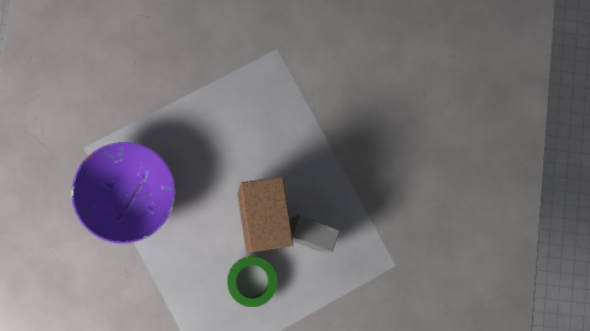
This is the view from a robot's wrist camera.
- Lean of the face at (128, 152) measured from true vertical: 27°
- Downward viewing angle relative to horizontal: 79°
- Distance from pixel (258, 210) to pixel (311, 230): 2.6 inches
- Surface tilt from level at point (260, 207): 0°
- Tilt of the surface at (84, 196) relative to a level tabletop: 61°
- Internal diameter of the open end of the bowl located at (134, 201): 3.5 inches
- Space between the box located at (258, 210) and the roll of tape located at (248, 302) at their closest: 0.2 inches
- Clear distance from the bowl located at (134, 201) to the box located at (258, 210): 2.3 inches
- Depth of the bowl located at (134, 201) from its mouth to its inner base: 1.7 inches
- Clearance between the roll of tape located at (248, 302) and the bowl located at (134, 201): 3.1 inches
